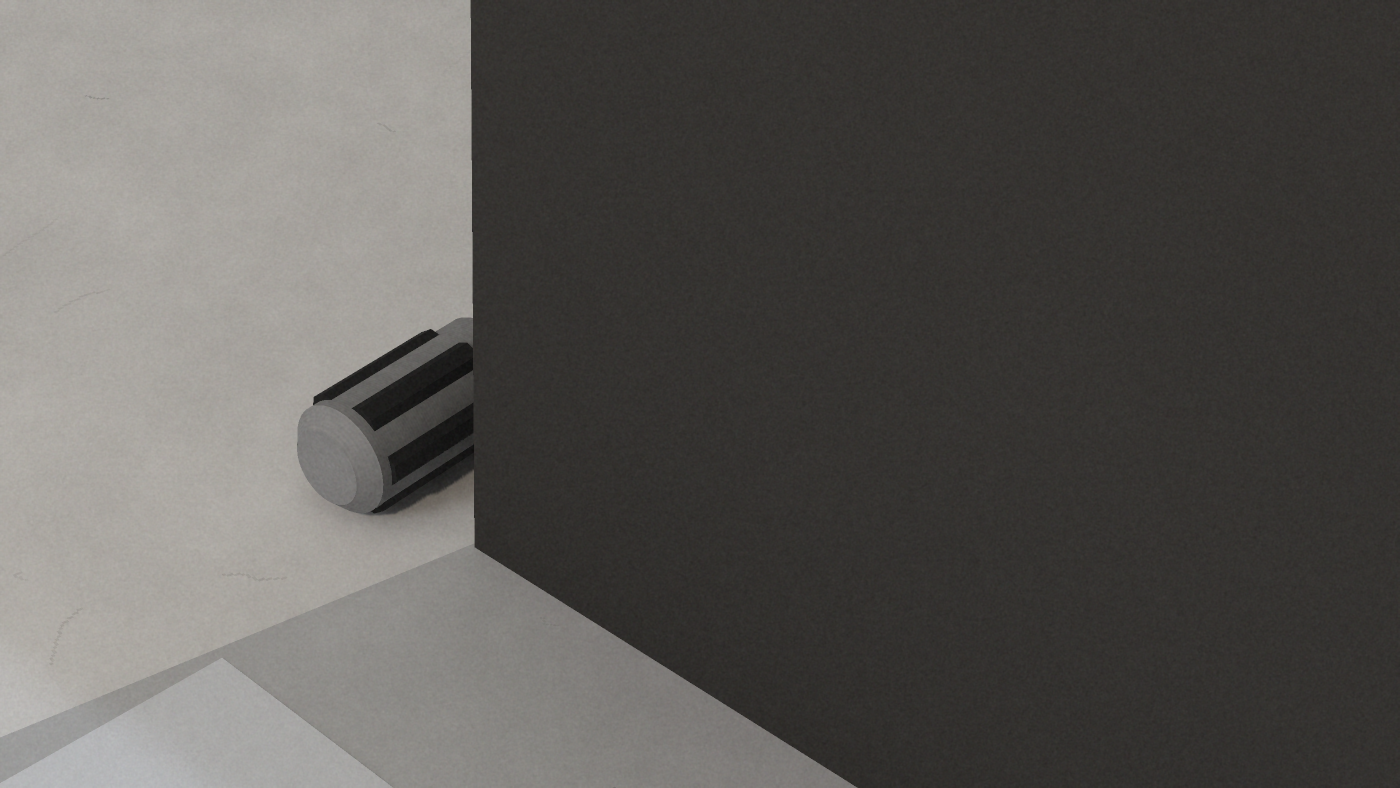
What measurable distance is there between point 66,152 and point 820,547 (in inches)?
8.68

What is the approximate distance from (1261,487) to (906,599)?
69 millimetres

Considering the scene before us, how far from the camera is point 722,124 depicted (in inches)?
15.86

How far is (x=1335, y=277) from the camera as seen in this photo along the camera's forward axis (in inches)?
13.51

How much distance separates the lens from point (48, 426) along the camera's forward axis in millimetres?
512

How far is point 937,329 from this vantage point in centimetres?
39.1

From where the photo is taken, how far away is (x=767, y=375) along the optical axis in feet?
1.372

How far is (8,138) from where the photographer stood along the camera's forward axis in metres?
0.587

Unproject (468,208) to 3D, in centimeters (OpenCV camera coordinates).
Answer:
(-4.4, -3.5, 57.2)

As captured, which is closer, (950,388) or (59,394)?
(950,388)

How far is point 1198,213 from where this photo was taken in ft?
1.158

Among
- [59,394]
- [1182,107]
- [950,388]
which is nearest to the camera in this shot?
[1182,107]

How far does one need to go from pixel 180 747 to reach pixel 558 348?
81 millimetres

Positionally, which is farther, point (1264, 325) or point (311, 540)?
point (311, 540)

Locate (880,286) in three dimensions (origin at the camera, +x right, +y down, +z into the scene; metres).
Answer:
(0.024, -0.014, 0.395)

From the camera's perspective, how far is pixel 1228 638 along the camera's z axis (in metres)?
0.379

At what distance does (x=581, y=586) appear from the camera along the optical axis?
47.0cm

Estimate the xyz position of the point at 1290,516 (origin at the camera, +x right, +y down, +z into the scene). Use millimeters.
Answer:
(71, 15, 363)

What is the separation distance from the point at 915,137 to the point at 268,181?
0.226 m

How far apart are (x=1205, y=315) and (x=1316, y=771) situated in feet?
0.203

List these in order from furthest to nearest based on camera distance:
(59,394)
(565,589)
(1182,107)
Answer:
(59,394)
(565,589)
(1182,107)

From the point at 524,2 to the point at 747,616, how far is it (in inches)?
3.76
